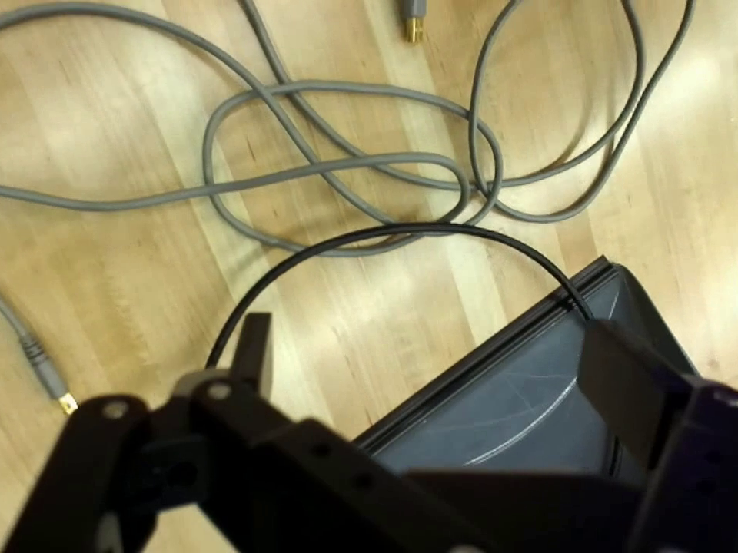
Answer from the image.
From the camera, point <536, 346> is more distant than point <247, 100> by 8.0 centimeters.
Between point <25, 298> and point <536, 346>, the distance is 30.8 centimeters.
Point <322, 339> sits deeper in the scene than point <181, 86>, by 4.7 centimeters.
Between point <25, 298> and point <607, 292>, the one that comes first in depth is point <25, 298>.
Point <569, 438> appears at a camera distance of 40.3 centimeters.
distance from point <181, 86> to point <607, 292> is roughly 30.5 centimeters
